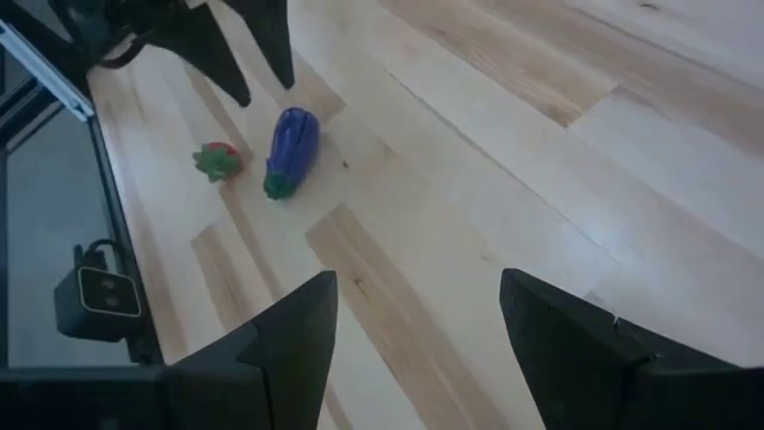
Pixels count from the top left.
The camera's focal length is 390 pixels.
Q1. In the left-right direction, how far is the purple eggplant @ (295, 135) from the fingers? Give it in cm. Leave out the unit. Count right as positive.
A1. -7.9

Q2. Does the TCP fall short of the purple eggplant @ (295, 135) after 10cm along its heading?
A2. yes

